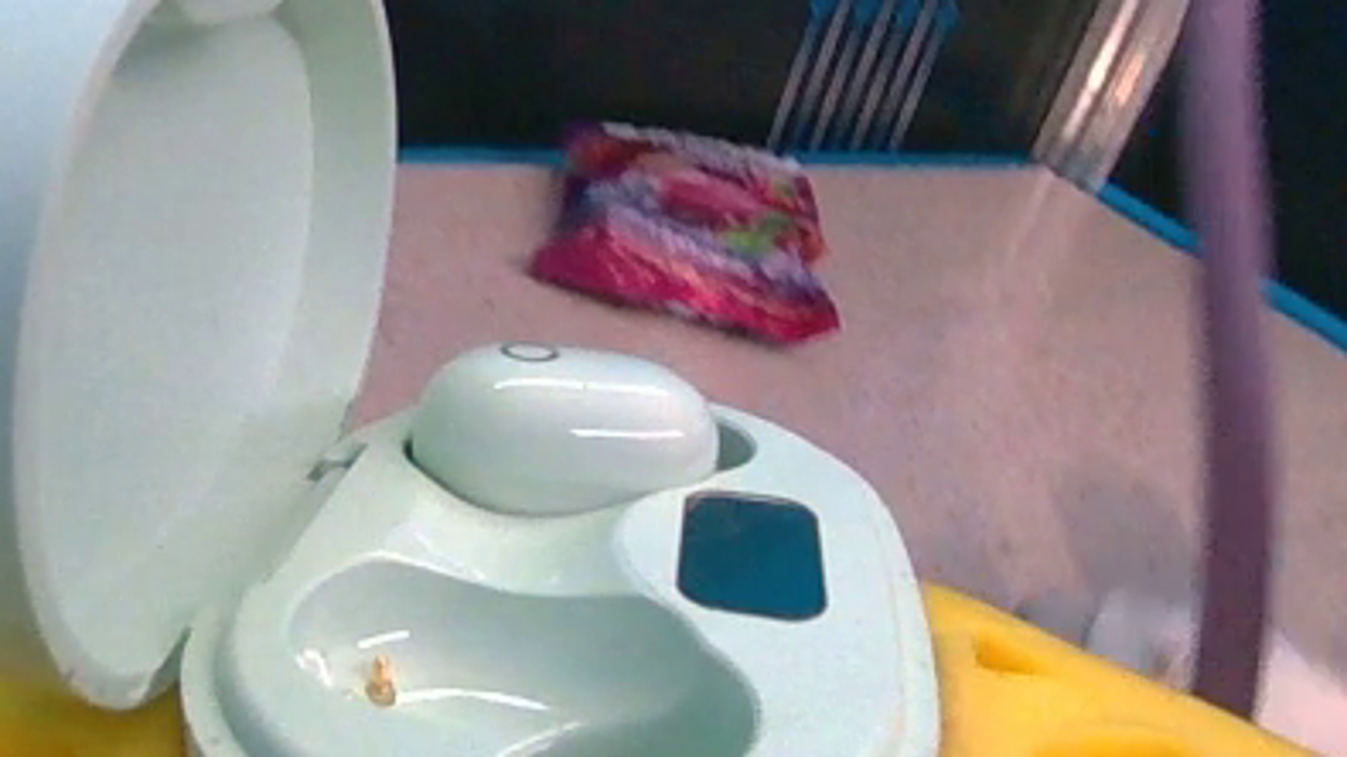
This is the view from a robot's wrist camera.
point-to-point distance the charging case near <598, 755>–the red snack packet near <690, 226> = 47.3 centimetres
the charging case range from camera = 6.6 centimetres
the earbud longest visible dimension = 2.0 centimetres
